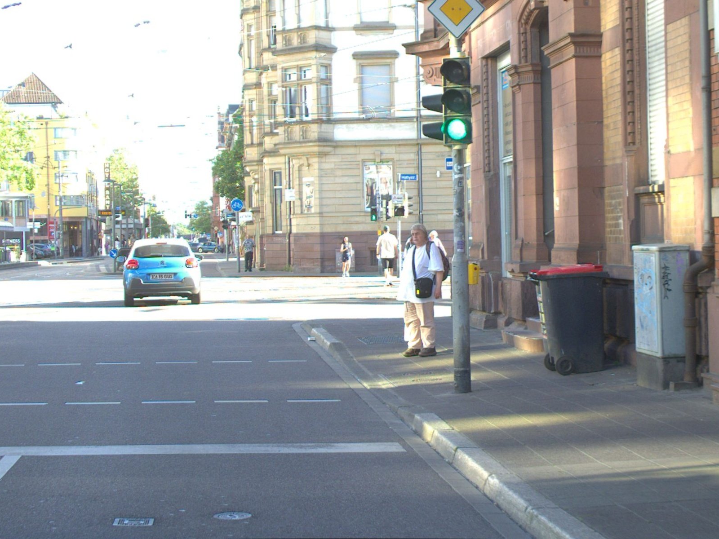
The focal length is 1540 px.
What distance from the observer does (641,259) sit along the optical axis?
1603 cm

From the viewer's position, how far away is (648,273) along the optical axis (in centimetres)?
1410

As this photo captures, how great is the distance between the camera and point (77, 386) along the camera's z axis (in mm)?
16275

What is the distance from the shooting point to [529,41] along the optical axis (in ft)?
64.9

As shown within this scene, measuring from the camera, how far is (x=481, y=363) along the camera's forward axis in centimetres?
1782

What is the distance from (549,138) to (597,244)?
3.08 metres

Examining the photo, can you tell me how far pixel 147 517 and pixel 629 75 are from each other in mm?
9208

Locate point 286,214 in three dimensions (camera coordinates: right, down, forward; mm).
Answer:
(-3390, -2568, 71937)

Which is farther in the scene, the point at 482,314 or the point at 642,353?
the point at 482,314

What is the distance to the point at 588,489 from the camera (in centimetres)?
920

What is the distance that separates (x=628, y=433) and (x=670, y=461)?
1.26 metres

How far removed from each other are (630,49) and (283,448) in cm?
676

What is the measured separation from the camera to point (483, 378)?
16187 mm

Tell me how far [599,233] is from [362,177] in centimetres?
4837

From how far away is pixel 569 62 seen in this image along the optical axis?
17594 millimetres

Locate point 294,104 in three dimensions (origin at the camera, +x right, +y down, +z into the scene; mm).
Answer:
(-2765, -6977, 65609)

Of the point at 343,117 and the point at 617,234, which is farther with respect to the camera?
the point at 343,117

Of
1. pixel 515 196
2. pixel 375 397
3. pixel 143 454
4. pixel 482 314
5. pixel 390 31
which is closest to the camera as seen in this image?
pixel 143 454

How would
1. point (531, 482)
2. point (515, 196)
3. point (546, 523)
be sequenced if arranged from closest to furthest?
point (546, 523), point (531, 482), point (515, 196)

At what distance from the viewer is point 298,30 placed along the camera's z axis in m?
65.6

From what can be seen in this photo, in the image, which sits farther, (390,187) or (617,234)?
(390,187)

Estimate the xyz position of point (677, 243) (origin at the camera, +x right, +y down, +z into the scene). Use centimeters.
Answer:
(308, -25, 1495)

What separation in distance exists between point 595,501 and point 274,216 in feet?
235
